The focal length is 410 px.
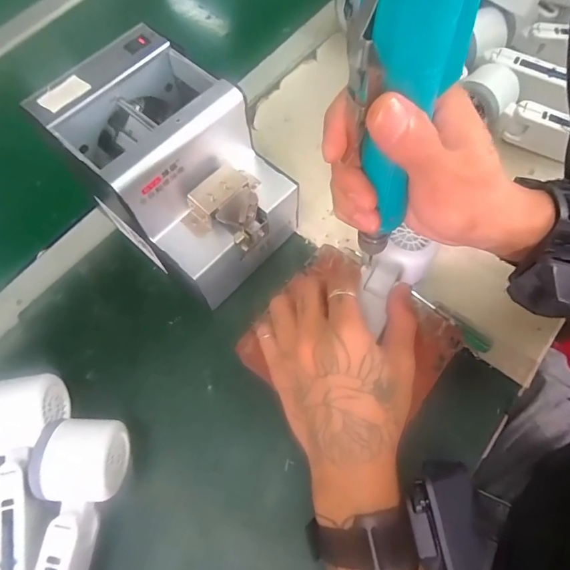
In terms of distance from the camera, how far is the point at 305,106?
1.634 ft

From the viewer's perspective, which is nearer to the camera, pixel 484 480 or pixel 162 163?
pixel 162 163

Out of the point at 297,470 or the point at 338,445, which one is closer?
the point at 338,445

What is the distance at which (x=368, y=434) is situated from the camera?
10.22 inches

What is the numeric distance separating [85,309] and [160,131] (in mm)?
195

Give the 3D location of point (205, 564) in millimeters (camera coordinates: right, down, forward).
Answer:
(-62, 216, 317)

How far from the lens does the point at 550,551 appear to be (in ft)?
1.213

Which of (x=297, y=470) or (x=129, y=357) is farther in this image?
(x=129, y=357)

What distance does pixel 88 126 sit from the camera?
0.323 meters

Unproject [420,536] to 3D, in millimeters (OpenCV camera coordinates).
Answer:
(85, 157, 255)

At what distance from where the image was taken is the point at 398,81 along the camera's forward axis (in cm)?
17.8

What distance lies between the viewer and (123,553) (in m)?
0.313

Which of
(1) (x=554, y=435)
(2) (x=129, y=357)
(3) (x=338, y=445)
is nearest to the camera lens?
(3) (x=338, y=445)

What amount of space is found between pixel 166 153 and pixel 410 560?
1.004 ft

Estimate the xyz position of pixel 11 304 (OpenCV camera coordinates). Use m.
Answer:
(-0.267, 0.019, 0.399)

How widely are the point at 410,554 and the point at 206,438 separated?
177mm

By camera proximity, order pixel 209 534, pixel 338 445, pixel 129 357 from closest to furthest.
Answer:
pixel 338 445 < pixel 209 534 < pixel 129 357

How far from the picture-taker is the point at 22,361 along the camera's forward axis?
360 mm

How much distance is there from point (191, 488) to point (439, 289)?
0.277 meters

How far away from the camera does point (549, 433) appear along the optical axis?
46.6cm

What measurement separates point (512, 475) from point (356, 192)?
0.407 metres

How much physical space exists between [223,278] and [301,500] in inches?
7.68

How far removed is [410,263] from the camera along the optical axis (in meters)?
0.334
